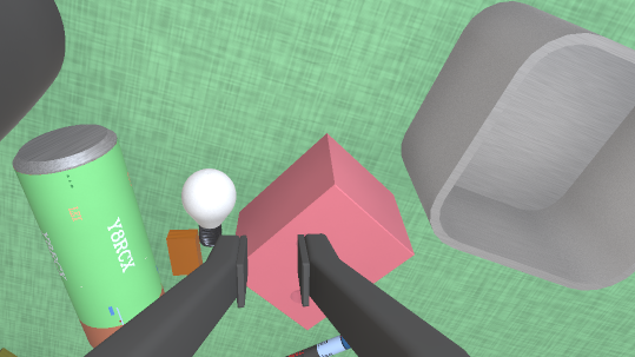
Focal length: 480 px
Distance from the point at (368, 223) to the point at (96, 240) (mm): 141
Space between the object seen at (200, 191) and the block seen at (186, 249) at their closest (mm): 7
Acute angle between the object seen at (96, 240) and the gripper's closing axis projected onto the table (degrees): 84
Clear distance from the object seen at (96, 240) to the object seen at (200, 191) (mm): 26
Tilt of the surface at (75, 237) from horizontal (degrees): 7
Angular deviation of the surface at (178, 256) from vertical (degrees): 90
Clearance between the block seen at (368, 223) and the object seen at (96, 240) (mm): 53
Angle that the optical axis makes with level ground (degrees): 60
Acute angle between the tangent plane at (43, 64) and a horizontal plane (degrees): 84
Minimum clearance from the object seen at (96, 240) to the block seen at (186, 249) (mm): 8
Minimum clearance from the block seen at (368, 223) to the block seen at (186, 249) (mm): 30
